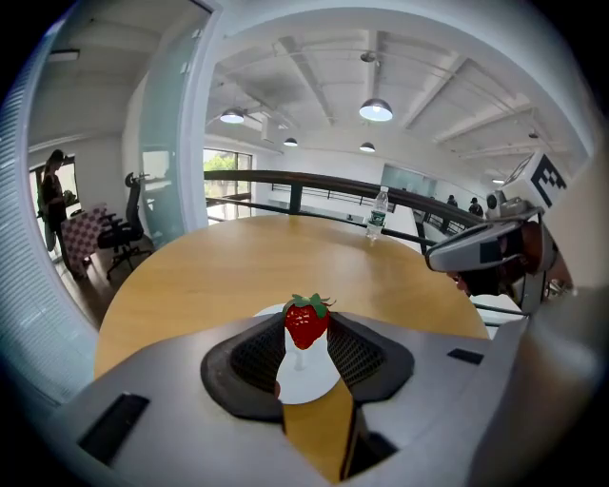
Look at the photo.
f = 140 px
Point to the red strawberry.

[307, 321]

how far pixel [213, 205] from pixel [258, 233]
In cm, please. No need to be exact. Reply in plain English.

Somewhere around 499 cm.

